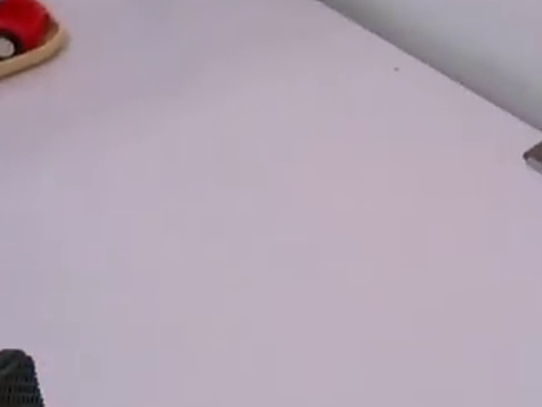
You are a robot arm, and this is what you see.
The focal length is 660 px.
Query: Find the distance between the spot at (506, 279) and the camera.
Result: 13.1 inches
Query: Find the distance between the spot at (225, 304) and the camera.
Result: 13.6 inches
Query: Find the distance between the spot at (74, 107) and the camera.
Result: 19.2 inches
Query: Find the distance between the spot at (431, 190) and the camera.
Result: 15.1 inches
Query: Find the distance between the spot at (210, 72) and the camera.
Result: 19.8 inches
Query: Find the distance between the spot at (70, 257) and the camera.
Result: 15.1 inches
